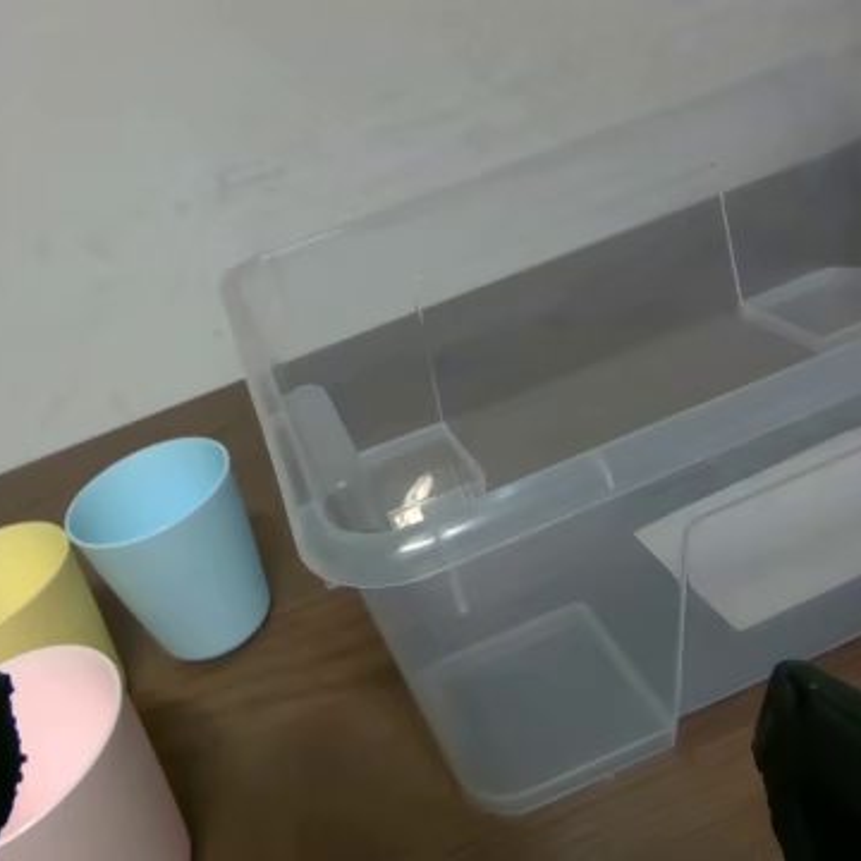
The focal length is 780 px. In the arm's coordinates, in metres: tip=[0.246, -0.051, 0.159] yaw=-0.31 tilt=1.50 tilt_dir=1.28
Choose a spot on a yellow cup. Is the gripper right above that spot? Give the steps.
Yellow cup: at (1, 584)
Where the gripper would land: below the image
Error right in the image ≈ -0.202 m
Error up in the image ≈ 0.200 m
Image right, in the arm's axes = (cos(yaw), sin(yaw)) = (cos(-0.31), sin(-0.31)) = (0.952, -0.305)
Image up, in the arm's axes = (-sin(yaw), cos(yaw)) = (0.305, 0.952)
Move = error right * image right + error up * image up = -0.202 * (0.952, -0.305) + 0.200 * (0.305, 0.952) = (-0.131, 0.252) m
New position = tip + move = (0.246, -0.051) + (-0.131, 0.252) = (0.115, 0.201) m
Distance to move = sqrt((-0.131)^2 + 0.252^2) = 0.284 m
Lined up (within 0.02 m)? 0.284 >= 0.02, so no
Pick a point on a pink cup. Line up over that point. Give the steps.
Pink cup: at (96, 811)
Where the gripper would land: below the image
Error right in the image ≈ -0.107 m
Error up in the image ≈ 0.069 m
Image right, in the arm's axes = (cos(yaw), sin(yaw)) = (cos(-0.31), sin(-0.31)) = (0.952, -0.305)
Image up, in the arm's axes = (-sin(yaw), cos(yaw)) = (0.305, 0.952)
Move = error right * image right + error up * image up = -0.107 * (0.952, -0.305) + 0.069 * (0.305, 0.952) = (-0.081, 0.098) m
New position = tip + move = (0.246, -0.051) + (-0.081, 0.098) = (0.165, 0.047) m
Distance to move = sqrt((-0.081)^2 + 0.098^2) = 0.127 m
Already lined up (within 0.02 m)? 0.127 >= 0.02, so no
